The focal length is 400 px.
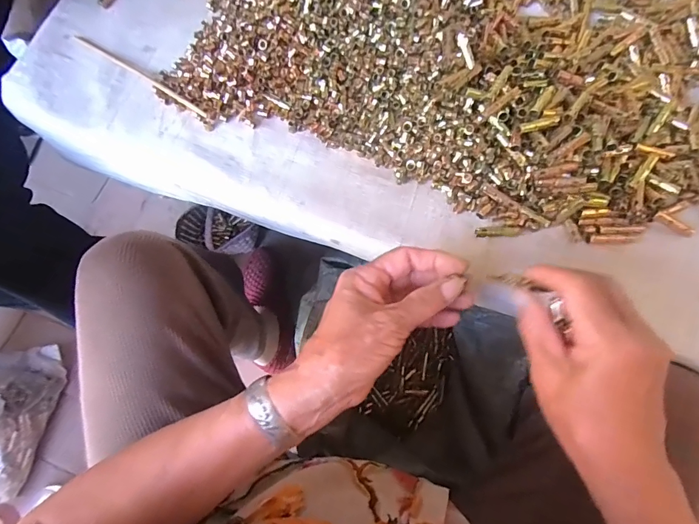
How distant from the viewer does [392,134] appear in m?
0.407

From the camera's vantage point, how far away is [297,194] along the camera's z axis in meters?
0.401

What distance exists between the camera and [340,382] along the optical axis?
0.260 metres

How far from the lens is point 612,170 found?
381 mm

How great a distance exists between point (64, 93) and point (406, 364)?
57.4 cm

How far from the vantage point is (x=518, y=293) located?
0.295 meters

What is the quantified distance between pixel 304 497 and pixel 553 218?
330 mm

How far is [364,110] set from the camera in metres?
0.414

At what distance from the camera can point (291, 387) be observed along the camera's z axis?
26.4 centimetres

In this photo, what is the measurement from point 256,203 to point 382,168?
133mm

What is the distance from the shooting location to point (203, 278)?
1.289 ft

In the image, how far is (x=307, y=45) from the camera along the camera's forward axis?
41.8 cm

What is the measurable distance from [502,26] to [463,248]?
261 millimetres

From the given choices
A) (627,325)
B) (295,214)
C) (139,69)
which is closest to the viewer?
(627,325)

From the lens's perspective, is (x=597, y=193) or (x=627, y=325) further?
(x=597, y=193)

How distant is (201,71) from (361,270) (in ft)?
0.987

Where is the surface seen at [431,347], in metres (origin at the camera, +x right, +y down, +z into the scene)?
(0.125, 0.132, 0.626)

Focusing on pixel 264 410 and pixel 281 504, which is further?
pixel 281 504

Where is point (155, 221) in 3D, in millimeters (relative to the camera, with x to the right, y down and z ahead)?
(-435, -91, 864)

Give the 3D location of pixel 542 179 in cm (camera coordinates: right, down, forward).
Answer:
(17.4, -7.5, 37.4)

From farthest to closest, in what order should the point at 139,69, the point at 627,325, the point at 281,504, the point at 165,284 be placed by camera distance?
the point at 139,69
the point at 165,284
the point at 281,504
the point at 627,325

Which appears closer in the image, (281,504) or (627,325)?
(627,325)

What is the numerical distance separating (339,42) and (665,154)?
1.085ft
